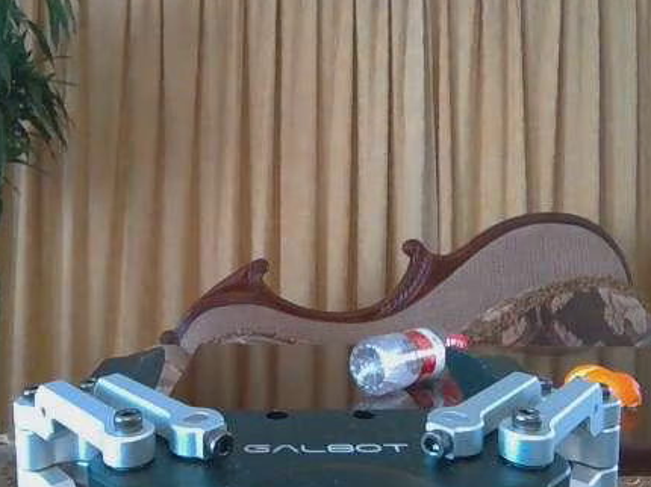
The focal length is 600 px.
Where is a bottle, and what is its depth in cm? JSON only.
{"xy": [386, 363], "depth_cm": 65.2}
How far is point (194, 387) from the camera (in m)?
0.689
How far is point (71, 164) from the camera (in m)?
2.604
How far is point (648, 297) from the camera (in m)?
2.675
